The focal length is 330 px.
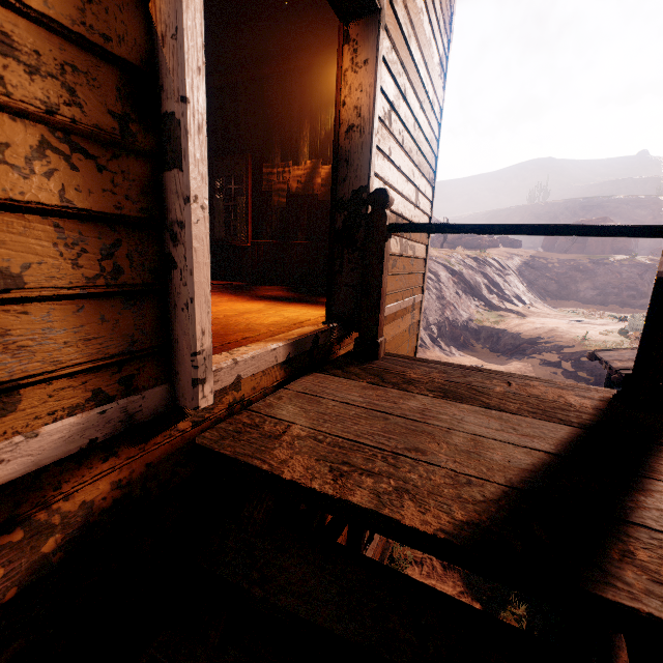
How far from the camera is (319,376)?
2010 mm

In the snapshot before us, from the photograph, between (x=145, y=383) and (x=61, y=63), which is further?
(x=145, y=383)

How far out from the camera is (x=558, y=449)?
52.2 inches

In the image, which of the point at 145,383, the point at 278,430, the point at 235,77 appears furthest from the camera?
the point at 235,77

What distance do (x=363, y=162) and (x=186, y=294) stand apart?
1.85m

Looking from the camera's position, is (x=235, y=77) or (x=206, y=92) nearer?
(x=235, y=77)

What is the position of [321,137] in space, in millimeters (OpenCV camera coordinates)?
(-171, -3371, 5754)

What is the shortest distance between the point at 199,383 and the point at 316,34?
6.20m

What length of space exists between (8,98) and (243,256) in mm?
6318

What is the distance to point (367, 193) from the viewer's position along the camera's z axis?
2.44 meters

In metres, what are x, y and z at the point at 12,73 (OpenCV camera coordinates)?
(-0.71, -0.58, 0.74)

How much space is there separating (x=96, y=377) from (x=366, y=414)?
3.45 ft

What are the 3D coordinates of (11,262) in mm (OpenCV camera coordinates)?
(-753, -162, 781)

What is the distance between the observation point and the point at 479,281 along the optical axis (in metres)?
27.8

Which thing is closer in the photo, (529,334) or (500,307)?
(529,334)

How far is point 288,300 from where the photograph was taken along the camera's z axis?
14.4ft

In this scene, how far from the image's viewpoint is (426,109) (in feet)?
13.3

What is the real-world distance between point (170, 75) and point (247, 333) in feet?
5.45

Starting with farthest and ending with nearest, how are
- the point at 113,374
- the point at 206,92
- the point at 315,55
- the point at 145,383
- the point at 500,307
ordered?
the point at 500,307 > the point at 206,92 > the point at 315,55 > the point at 145,383 > the point at 113,374

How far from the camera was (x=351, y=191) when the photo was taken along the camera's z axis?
249cm

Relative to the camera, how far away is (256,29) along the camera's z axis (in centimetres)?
509

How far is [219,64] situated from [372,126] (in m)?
5.59

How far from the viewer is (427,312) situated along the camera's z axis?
2316 cm
